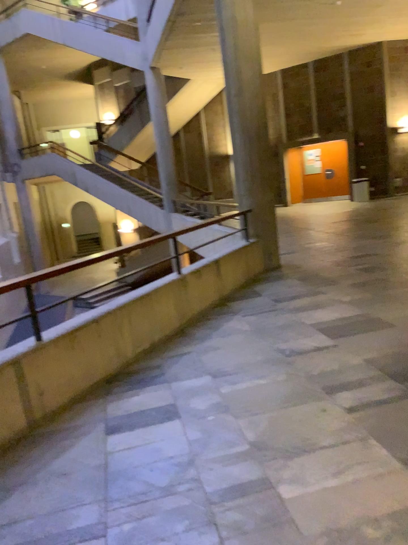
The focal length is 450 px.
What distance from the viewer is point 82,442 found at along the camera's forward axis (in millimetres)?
2576

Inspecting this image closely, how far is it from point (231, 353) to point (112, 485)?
1589 millimetres

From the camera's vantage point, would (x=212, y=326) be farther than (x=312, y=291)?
No

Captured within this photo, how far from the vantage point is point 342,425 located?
2422mm

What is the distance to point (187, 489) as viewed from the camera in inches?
81.8

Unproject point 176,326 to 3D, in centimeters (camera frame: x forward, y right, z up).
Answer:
(439, -26, -58)

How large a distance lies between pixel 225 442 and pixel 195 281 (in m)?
2.54

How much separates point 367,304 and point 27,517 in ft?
11.0

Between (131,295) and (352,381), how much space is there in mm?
1928

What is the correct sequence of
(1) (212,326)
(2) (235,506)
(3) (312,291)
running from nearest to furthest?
(2) (235,506) < (1) (212,326) < (3) (312,291)

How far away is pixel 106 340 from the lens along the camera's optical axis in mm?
3559

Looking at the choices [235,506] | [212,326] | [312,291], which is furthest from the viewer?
[312,291]

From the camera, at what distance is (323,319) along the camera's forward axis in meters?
4.06

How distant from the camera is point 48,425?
2830mm

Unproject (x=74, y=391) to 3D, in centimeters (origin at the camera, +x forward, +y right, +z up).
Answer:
(321, -92, -89)

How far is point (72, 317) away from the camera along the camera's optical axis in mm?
3348

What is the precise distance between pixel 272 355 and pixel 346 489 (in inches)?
60.0

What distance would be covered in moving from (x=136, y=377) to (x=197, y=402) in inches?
26.4

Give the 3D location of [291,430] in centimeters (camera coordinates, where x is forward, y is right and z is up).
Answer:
(244, 48, -88)

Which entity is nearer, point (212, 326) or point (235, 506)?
point (235, 506)

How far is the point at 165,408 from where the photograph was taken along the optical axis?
284 centimetres

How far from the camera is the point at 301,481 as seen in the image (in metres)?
2.04
